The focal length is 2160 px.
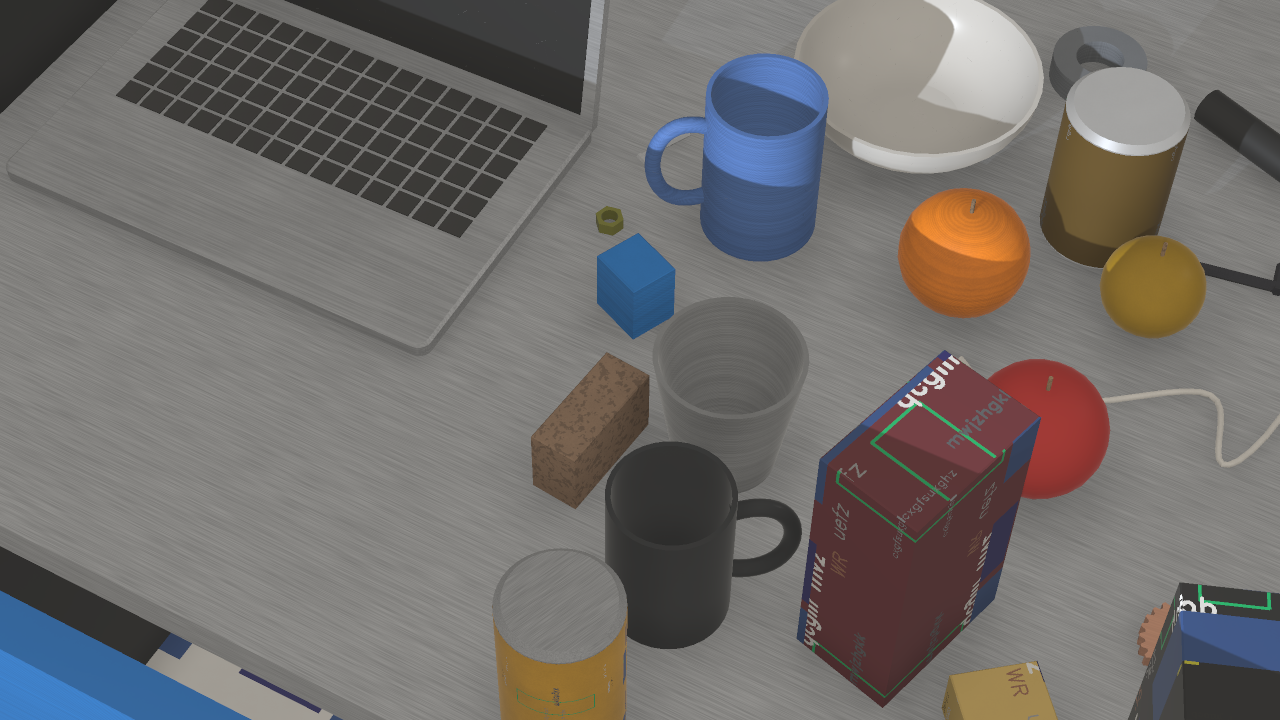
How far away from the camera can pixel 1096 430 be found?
3.937ft

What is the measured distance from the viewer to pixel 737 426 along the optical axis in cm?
117.3

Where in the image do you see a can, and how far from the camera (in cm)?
[1113,163], 127.8 cm

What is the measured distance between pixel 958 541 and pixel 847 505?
0.067 m

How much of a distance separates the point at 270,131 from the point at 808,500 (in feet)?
1.437

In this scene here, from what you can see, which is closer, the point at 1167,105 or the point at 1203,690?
the point at 1203,690

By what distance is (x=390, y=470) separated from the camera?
4.106 ft

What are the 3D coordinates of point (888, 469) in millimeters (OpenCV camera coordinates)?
(120, 53, 1048)

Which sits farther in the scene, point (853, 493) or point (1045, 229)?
point (1045, 229)

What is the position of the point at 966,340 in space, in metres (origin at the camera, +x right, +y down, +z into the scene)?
(0.199, -0.012, 1.317)

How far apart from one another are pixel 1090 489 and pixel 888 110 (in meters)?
0.318

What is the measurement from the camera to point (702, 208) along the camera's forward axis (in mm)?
1360

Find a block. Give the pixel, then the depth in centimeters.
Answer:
(635,285), 128.1 centimeters

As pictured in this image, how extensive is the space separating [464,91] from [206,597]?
406mm

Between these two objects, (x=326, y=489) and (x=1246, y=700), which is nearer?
(x=1246, y=700)

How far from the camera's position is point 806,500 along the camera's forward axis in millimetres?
1242

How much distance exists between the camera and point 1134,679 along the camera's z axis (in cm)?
117.0

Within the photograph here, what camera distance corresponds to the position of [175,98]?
142.3 cm

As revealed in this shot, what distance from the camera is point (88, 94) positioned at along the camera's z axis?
142.4 centimetres
